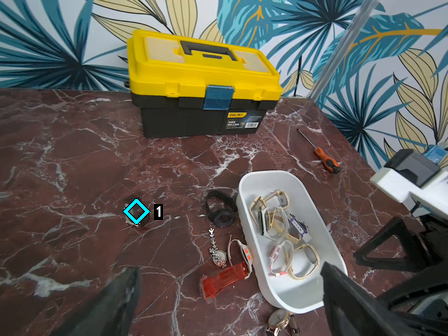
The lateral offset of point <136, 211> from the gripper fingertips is 15.2 cm left.
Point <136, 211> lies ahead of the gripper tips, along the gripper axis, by 17.8 cm.
